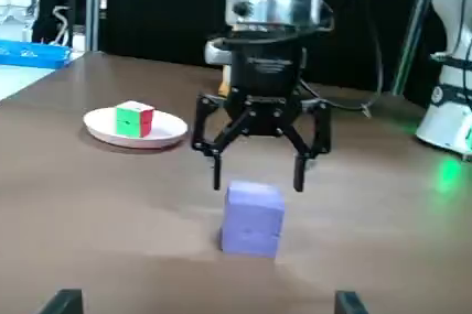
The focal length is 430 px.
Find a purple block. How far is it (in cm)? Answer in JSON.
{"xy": [255, 207], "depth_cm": 44.4}
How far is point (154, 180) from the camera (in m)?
0.608
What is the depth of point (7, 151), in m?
0.626
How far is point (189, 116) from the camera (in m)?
0.937
